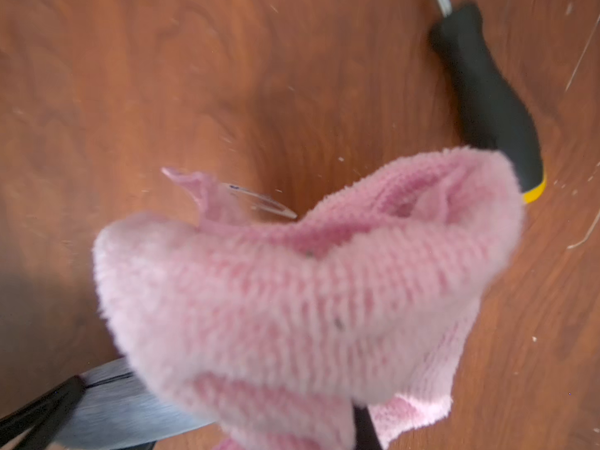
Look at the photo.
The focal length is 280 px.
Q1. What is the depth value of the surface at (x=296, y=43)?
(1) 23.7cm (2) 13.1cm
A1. 2

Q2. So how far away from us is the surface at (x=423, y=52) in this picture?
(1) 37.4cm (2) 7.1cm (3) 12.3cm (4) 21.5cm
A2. 3

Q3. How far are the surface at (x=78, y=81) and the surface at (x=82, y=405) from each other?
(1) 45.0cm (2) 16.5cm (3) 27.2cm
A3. 2

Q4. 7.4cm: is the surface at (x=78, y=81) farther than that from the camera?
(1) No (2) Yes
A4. 2

